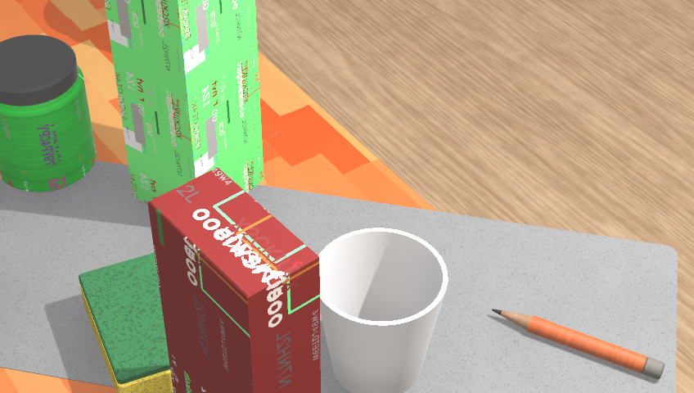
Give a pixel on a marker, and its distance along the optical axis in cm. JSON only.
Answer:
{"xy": [587, 344], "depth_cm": 78.4}

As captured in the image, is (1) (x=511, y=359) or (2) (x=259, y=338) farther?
(1) (x=511, y=359)

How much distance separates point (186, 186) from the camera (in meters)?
0.629

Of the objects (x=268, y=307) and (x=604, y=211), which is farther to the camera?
(x=604, y=211)

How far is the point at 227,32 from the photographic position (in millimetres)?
797

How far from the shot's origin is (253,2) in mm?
807

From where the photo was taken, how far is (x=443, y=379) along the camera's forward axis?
2.539 ft

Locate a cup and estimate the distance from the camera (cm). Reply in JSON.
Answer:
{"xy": [380, 293], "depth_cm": 78.1}

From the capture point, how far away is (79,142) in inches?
34.89

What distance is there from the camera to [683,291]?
6.127 ft

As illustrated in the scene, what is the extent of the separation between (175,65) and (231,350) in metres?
0.232

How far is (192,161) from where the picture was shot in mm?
826

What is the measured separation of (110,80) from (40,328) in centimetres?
27.2

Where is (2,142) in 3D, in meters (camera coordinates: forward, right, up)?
(0.868, -0.245, 0.039)

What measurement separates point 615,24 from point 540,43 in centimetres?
16.8

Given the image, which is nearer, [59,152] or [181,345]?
[181,345]

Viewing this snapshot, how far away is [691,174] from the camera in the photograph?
81.48 inches

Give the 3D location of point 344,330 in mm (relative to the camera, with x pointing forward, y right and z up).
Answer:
(713, -1, -78)

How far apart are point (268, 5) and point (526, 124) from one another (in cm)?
60.6
